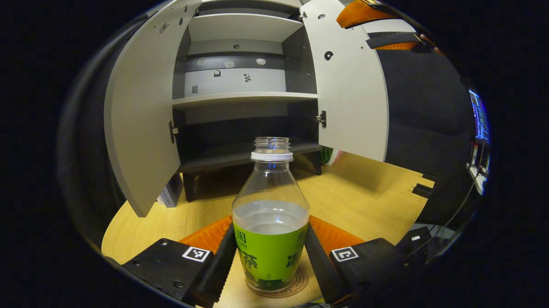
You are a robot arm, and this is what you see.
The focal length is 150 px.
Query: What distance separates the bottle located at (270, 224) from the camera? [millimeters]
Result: I'd estimate 88 millimeters.
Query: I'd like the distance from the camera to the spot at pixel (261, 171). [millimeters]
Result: 103 millimeters, roughly.
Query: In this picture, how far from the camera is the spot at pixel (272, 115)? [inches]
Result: Looks like 25.7 inches.
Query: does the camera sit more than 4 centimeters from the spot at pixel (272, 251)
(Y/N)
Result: Y
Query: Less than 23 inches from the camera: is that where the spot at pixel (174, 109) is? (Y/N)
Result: Y
